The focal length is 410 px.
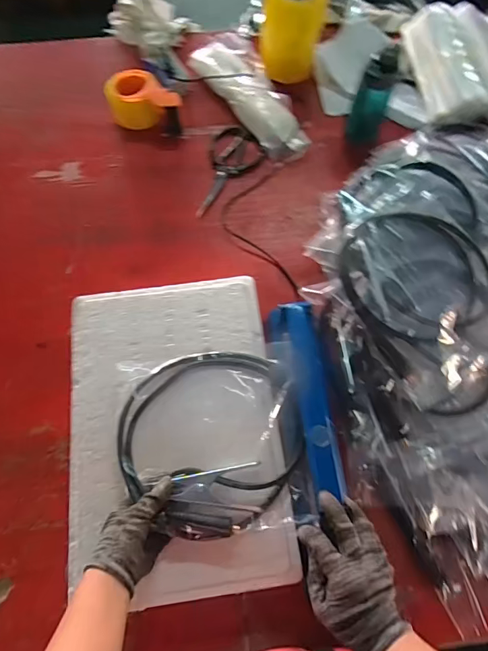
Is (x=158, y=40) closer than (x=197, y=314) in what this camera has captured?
No

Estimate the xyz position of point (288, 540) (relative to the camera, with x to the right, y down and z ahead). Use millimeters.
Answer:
(55, 266, 510)

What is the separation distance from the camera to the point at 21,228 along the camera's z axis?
0.714m

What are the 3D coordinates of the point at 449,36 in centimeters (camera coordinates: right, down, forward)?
(43.3, -60.7, 86.6)

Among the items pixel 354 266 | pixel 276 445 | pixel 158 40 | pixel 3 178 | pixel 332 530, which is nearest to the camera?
pixel 332 530

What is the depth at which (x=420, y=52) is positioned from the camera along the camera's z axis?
0.897 meters

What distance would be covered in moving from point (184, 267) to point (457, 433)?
503 mm

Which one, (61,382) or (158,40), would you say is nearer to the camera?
(61,382)

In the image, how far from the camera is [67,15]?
199.1 centimetres

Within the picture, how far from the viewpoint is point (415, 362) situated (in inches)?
23.17

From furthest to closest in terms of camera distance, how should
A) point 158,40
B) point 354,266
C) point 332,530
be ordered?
1. point 158,40
2. point 354,266
3. point 332,530

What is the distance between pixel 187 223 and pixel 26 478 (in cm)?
48.8

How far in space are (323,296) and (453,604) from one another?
1.463ft

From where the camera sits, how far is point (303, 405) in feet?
1.813

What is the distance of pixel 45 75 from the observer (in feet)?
3.000

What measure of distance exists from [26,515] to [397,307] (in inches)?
23.65

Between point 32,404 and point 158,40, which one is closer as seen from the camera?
point 32,404

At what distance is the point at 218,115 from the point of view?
0.845 metres

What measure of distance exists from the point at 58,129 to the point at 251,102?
15.57 inches

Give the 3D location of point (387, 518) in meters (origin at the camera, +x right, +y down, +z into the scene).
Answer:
(0.196, 0.262, 0.560)

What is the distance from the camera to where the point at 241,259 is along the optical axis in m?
0.748

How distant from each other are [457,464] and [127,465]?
43.8 centimetres

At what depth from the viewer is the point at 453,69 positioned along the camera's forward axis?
0.854 m
